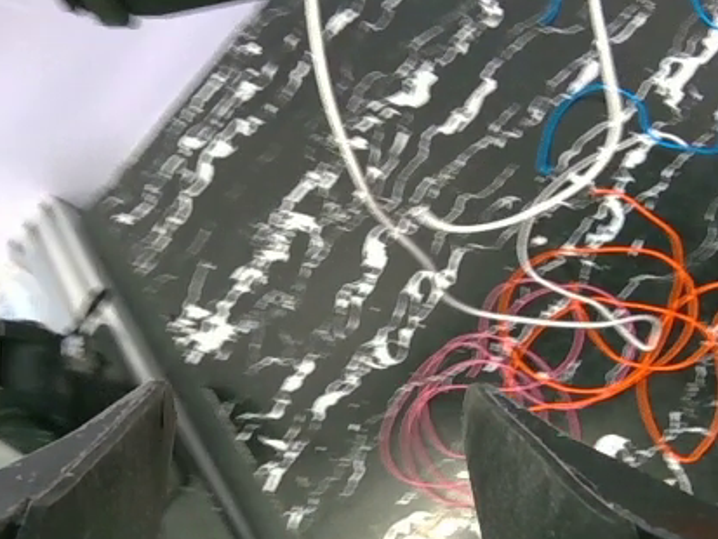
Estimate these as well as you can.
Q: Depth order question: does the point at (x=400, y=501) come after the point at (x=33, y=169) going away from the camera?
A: no
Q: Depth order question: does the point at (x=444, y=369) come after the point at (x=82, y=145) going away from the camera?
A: no
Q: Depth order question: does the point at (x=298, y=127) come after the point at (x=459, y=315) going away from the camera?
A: yes
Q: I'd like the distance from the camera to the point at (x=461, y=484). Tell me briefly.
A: Roughly 41.6 centimeters.
